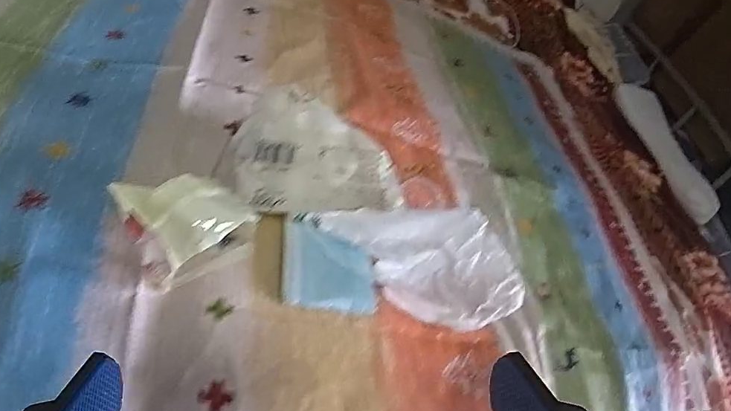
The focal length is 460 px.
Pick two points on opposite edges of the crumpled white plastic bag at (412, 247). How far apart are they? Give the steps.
Real size ≈ 7.8 cm
Edge pixels: (412, 208), (414, 318)
Size in pixels = √((414 − 412)² + (318 − 208)²) = 110 px
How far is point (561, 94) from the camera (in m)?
0.818
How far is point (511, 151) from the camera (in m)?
0.573
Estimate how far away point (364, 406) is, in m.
0.280
